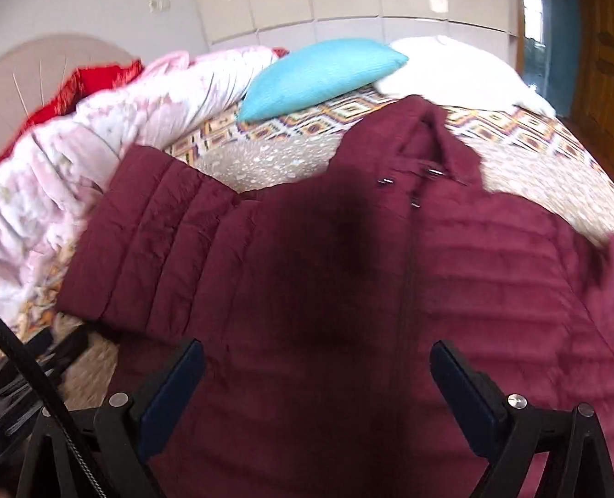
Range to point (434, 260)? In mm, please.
233 mm
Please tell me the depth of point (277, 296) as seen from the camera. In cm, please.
23.4 cm
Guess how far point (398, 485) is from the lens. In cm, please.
11.8 cm
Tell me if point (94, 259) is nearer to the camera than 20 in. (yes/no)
yes
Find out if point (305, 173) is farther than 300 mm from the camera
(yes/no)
yes
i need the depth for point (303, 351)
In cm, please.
19.8 cm
